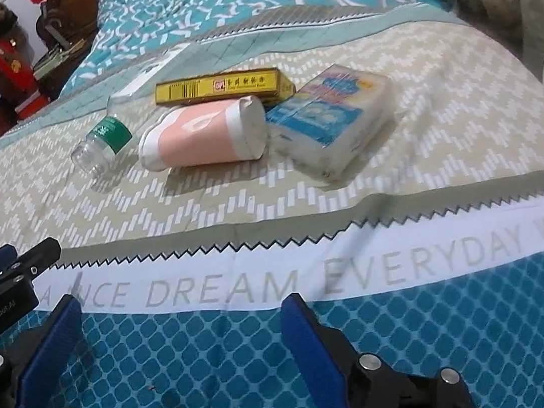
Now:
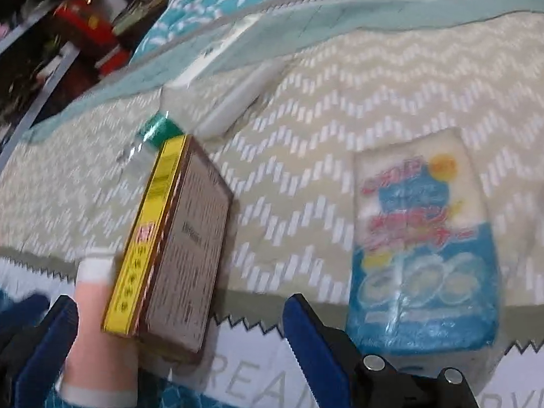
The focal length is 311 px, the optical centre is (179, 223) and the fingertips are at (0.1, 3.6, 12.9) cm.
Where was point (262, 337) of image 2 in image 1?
[219, 254]
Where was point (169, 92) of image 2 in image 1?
[115, 102]
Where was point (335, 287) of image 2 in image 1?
[269, 209]
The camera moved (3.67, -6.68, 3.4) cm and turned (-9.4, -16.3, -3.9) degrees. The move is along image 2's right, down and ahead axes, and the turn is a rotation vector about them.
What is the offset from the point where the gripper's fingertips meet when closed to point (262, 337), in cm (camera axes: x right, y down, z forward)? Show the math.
In image 1: (219, 254)
Lens distortion: too large to triangulate
Estimated depth ≈ 14.9 cm
Right of the camera ≈ 4.3 cm
Down from the camera ≈ 5.9 cm
From the fingertips = (right, down, depth) − fingertips = (4.3, 5.9, 14.9) − (0.1, 3.6, 12.9) = (4.2, 2.3, 2.0) cm
Is that point where the fingertips would close? no
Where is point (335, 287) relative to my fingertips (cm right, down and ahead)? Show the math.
In image 1: (269, 209)
Lens distortion: noticeable, but triangulation still works here
With the camera's turn undone = (269, 209) rotated by (9.4, 16.3, 3.9) degrees = (383, 162)
Parallax in y = 162 − 287 = -125 px
Pixels from centre = 162 − 223 = -61 px
Depth = (focal length × move down − pixels from centre × move ahead) / parallax = (311 × (-6.68) − (-61) × 3.4) / (-125) = (-2077.48 − (-207.4)) / (-125) = -1870.08 / (-125) = 15.0 cm
Right of the camera ≈ 8.5 cm
Down from the camera ≈ 3.5 cm
From the fingertips = (right, down, depth) − fingertips = (8.5, 3.5, 15.0) − (0.1, 3.6, 12.9) = (8.4, -0.1, 2.1) cm
Is that point where the fingertips would close? no
